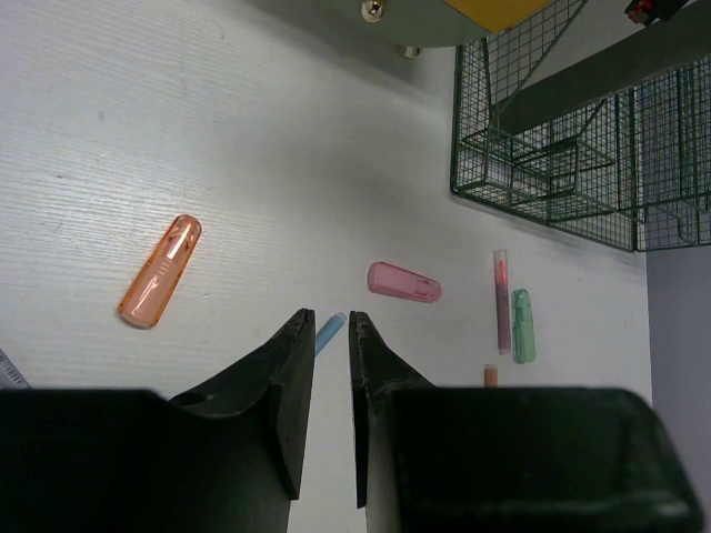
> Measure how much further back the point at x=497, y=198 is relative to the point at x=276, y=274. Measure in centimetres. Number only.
15.1
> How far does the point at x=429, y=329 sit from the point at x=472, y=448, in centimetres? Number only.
42.0
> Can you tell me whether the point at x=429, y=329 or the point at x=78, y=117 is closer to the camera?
point at x=78, y=117
